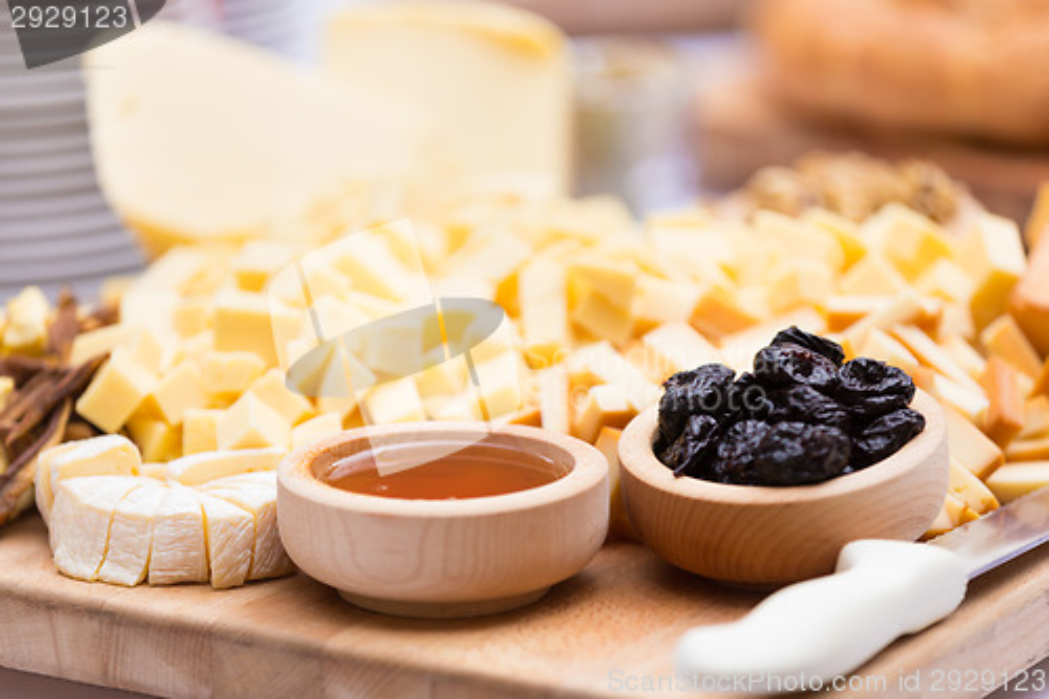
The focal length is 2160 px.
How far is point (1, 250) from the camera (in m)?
0.958
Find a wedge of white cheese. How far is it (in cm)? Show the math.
Location: (84, 521)
Endpoints: (66, 574), (103, 477)
Apparent size = √((103 - 66)² + (574 - 477)²) = 104 px
Real size ≈ 3.2 cm
Distance = focal length × real size / apparent size = 2160 × 3.2 / 104 = 66.5 cm
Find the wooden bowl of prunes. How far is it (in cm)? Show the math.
Location: (783, 462)
Endpoints: (624, 492), (943, 433)
Apparent size = √((943 - 624)² + (492 - 433)²) = 324 px
Real size ≈ 9.5 cm
Distance = focal length × real size / apparent size = 2160 × 9.5 / 324 = 63.3 cm
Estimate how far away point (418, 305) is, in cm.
74.3
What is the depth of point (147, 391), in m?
0.735
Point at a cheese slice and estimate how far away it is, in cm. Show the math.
Location: (231, 139)
Endpoints: (93, 122), (424, 156)
Apparent size = √((424 - 93)² + (156 - 122)²) = 333 px
Real size ≈ 15.9 cm
Distance = focal length × real size / apparent size = 2160 × 15.9 / 333 = 103.1 cm
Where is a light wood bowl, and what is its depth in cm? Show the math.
Location: (445, 527)
Endpoints: (282, 532), (605, 523)
Apparent size = √((605 - 282)² + (532 - 523)²) = 323 px
Real size ≈ 9.2 cm
Distance = focal length × real size / apparent size = 2160 × 9.2 / 323 = 61.5 cm
